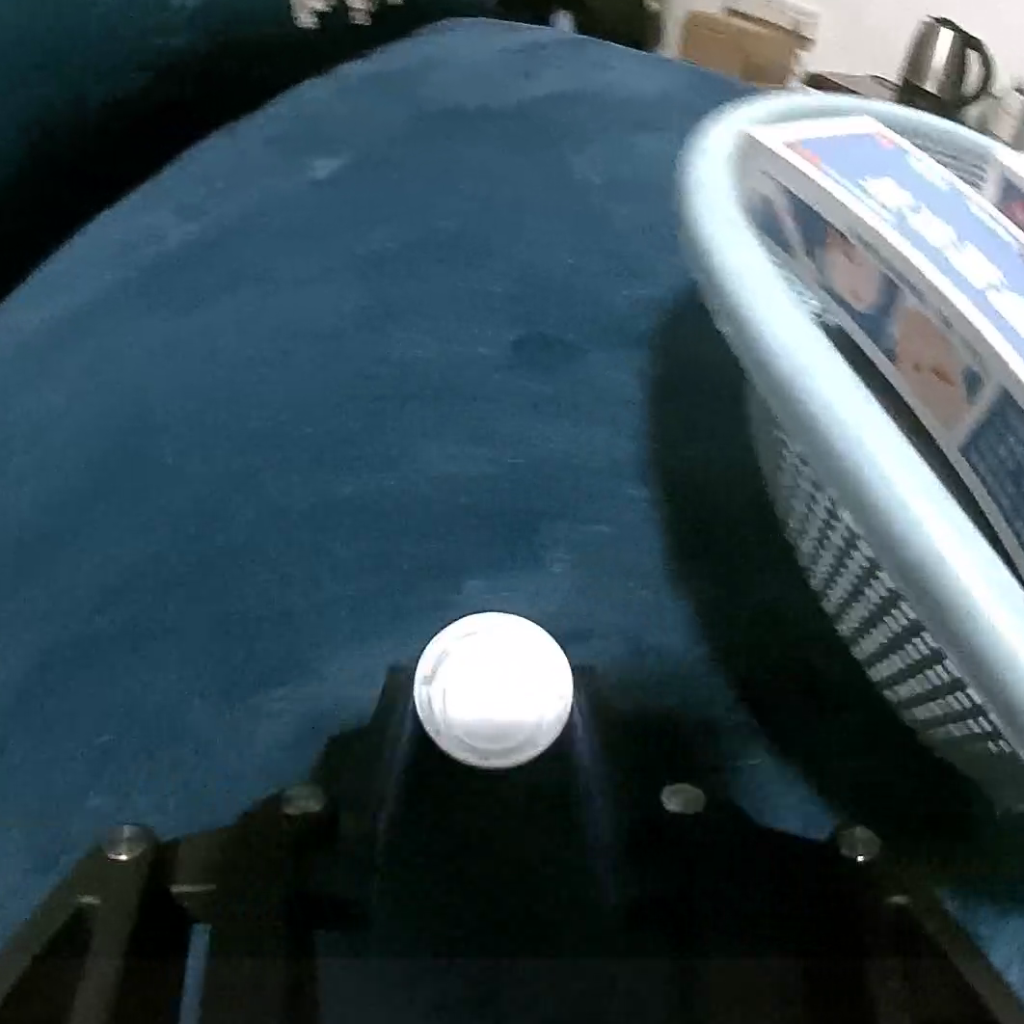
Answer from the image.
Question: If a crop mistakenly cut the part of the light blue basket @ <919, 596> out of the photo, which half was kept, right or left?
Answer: Left.

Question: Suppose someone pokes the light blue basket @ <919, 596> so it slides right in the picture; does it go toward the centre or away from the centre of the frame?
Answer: Away from the centre.

